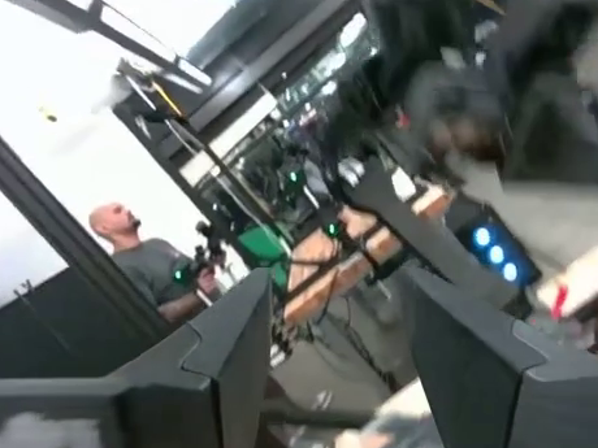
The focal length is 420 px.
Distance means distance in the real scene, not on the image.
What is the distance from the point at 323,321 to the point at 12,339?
1.68 meters

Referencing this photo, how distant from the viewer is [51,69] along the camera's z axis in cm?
284.7

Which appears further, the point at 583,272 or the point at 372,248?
the point at 372,248

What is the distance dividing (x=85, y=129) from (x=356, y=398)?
2.83 metres

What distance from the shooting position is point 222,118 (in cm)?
382.7

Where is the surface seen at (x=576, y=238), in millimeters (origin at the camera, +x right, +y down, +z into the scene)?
(1578, 81, 2353)

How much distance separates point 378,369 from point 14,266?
2.72 m

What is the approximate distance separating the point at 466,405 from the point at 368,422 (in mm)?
554

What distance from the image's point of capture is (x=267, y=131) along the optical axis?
12.519 ft

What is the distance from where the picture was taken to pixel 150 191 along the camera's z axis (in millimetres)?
3454

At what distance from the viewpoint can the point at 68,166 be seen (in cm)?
325.2

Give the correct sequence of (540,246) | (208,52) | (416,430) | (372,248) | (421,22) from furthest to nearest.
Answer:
1. (208,52)
2. (540,246)
3. (372,248)
4. (416,430)
5. (421,22)

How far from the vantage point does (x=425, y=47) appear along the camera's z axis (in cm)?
28.3

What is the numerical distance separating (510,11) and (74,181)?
354.4 centimetres

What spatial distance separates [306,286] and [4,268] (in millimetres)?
2489

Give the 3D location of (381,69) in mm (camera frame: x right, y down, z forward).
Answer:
(62, -117, 316)

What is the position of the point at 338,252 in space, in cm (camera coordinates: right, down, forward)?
(17.1, 12.2, 180.8)

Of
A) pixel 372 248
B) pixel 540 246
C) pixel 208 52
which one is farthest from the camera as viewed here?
pixel 208 52

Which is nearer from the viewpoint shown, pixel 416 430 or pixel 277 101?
pixel 416 430

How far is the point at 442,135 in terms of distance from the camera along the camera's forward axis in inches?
8.74

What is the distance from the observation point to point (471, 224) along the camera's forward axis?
2.19 m

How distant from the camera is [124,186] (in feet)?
11.17
